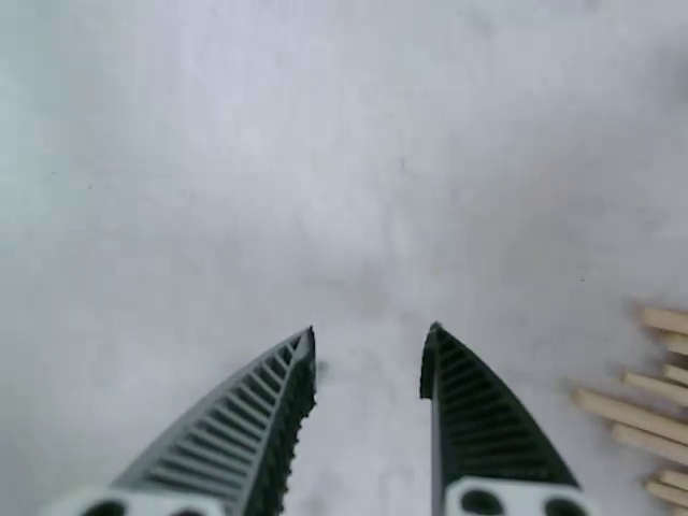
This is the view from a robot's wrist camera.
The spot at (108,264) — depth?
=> 157 millimetres.
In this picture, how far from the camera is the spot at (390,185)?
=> 148 millimetres.
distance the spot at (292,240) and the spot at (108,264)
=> 61 millimetres.
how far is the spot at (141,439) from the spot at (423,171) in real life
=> 124 millimetres.
